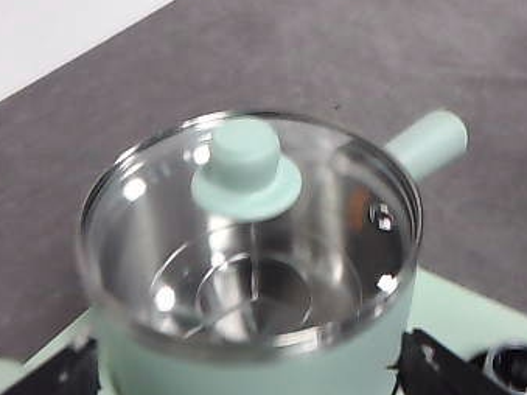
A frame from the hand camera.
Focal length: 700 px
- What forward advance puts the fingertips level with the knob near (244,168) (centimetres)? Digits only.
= 17.4
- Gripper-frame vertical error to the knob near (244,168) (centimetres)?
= down: 2.6
